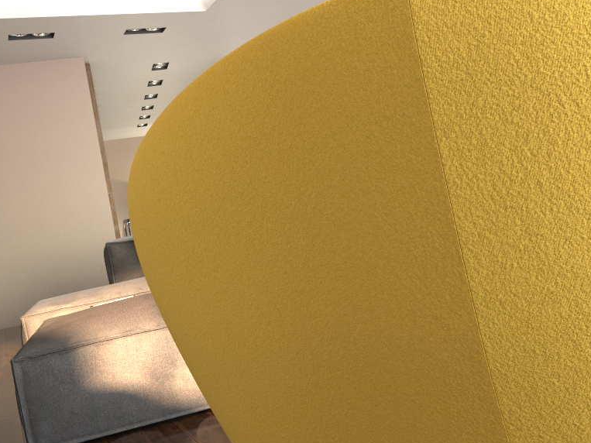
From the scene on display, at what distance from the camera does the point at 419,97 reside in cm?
73

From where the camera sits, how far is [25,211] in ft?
22.2

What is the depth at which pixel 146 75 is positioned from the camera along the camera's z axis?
27.1ft

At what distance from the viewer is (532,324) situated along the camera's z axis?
766mm

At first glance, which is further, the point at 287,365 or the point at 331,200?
the point at 287,365

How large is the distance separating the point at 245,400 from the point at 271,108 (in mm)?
493

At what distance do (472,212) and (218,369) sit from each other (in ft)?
1.79

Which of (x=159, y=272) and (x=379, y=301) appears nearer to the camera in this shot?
(x=379, y=301)

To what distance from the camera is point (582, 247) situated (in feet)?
2.37

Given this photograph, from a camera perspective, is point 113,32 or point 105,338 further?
point 113,32

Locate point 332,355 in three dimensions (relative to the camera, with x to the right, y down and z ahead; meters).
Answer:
(0.05, 0.18, 0.91)

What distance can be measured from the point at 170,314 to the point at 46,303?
10.5ft

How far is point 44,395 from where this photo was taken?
2.52 m

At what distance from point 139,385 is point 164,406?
129 millimetres

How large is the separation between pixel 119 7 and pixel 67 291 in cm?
284

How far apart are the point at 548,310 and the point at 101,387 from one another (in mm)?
2113

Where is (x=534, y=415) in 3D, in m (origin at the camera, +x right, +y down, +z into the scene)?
(0.29, 0.23, 0.81)

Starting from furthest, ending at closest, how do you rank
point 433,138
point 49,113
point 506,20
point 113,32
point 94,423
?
point 49,113, point 113,32, point 94,423, point 433,138, point 506,20

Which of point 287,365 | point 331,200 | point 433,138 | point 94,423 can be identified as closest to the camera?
point 433,138

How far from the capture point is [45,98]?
682 cm

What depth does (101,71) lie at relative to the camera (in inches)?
303

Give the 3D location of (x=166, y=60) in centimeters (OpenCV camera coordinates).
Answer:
(-143, -180, 763)

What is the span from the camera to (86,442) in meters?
2.65
